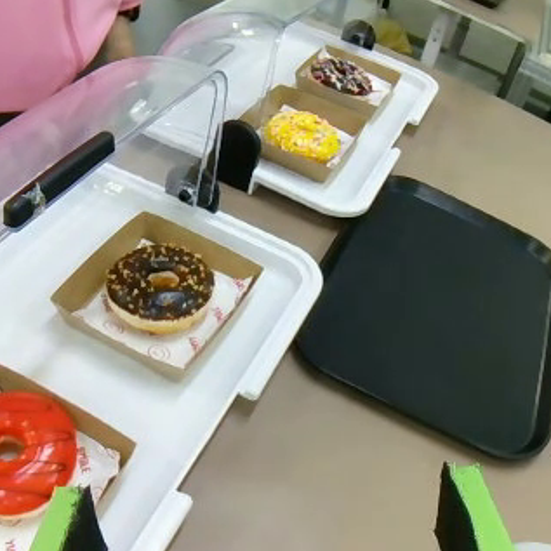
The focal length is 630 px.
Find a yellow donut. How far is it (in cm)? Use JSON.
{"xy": [299, 134], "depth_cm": 73.4}
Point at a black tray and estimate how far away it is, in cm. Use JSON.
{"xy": [438, 310], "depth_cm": 62.4}
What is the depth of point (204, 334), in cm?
53.2
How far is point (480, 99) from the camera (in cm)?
100.4
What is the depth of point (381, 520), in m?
0.45
